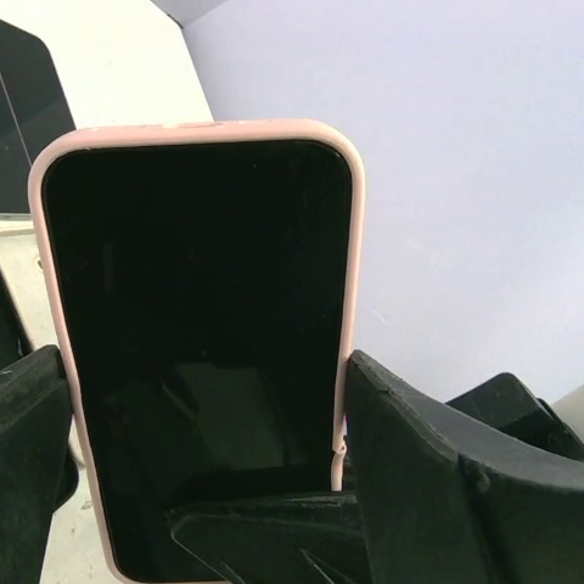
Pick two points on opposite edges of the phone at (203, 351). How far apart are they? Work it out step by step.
Real size ≈ 7.3 cm
Endpoints: (63, 358), (351, 344)
Apparent size = √((351 - 63)² + (358 - 344)²) = 288 px
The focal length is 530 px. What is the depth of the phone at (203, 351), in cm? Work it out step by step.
Distance from the camera = focal length · real size / apparent size = 530 · 7.3 / 288 = 13.4 cm
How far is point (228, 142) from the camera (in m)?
0.109
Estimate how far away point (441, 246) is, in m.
0.751
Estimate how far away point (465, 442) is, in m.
0.082
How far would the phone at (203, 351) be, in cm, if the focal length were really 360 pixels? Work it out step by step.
Distance from the camera = focal length · real size / apparent size = 360 · 7.3 / 288 = 9.1 cm
